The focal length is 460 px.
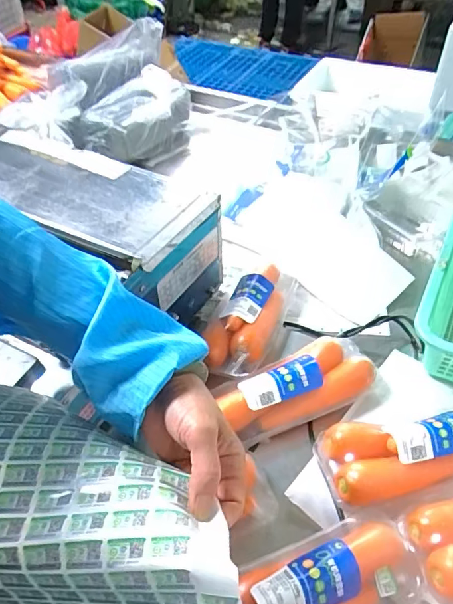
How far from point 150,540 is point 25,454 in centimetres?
12.6

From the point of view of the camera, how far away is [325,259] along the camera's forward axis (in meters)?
0.80

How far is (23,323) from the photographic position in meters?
0.41

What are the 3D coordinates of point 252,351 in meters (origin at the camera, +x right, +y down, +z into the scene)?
(0.035, 0.068, 0.617)

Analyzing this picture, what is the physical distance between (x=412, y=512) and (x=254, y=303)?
0.34 meters

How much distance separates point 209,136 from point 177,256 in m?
0.60

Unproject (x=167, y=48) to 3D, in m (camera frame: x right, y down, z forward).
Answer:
(-0.292, -1.255, 2.522)

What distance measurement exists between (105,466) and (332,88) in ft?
7.03

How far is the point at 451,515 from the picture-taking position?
441 millimetres

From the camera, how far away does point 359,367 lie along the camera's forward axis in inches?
23.37

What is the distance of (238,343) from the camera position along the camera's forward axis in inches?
24.51

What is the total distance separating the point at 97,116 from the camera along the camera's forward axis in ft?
3.40

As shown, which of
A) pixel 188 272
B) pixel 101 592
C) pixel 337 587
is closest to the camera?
pixel 101 592

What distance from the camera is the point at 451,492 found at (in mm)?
481

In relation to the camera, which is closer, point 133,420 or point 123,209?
point 133,420

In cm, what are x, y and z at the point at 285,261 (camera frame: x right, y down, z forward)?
(10.4, -6.8, 81.7)

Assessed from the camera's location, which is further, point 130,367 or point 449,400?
point 449,400

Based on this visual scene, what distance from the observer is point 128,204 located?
633mm

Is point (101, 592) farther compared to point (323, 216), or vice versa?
point (323, 216)

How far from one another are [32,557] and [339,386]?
0.41 m

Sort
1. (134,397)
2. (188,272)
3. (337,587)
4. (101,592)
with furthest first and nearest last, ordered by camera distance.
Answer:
(188,272)
(337,587)
(134,397)
(101,592)

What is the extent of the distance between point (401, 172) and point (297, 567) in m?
0.80

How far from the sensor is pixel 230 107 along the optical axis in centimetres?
120.6
